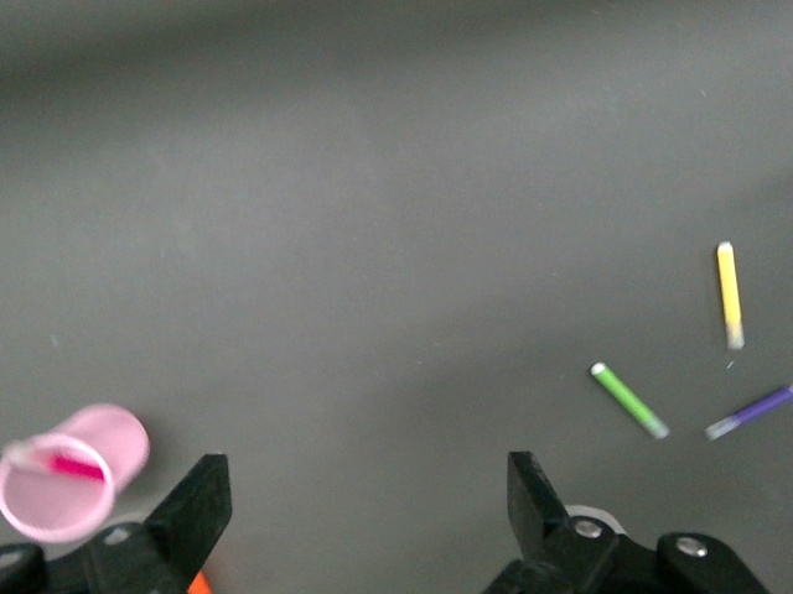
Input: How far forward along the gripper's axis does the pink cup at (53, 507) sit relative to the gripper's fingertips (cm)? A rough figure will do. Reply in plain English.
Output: Ignoring sideways offset, the pink cup at (53, 507) is ahead of the fingertips along the gripper's axis by 27 cm.
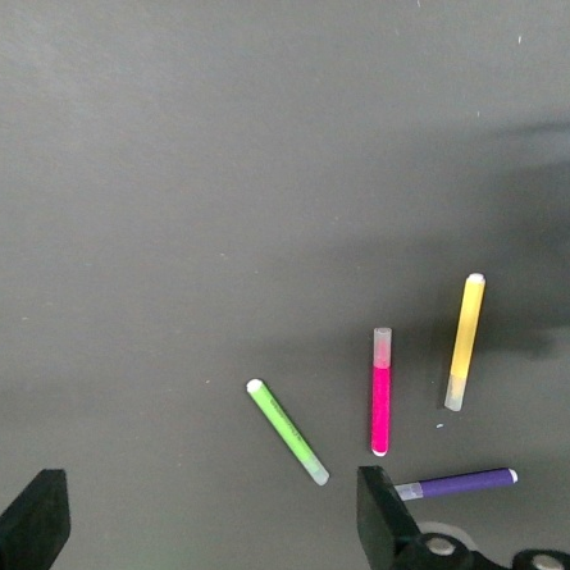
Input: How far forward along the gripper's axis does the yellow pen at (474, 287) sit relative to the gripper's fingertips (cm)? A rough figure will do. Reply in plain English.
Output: Ignoring sideways offset, the yellow pen at (474, 287) is ahead of the fingertips along the gripper's axis by 27 cm.
